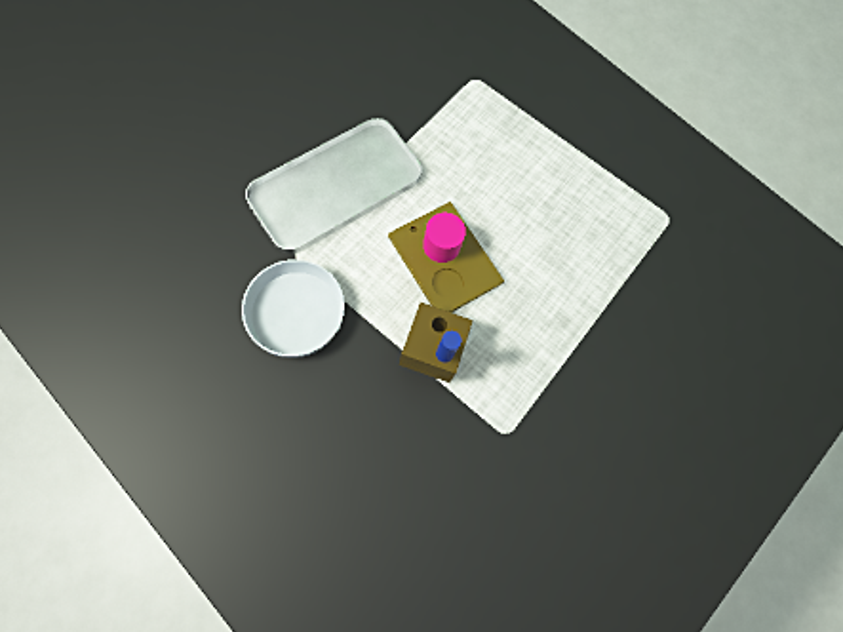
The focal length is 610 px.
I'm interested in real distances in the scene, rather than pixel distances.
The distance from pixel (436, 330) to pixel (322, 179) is 26.5 centimetres.
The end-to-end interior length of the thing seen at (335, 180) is 22.0 centimetres.
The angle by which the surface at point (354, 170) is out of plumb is 90 degrees.
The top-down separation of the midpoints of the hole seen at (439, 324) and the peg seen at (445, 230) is 12.1 centimetres.
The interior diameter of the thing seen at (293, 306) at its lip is 11.7 centimetres.
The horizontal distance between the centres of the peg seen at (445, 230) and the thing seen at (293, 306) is 20.4 centimetres.
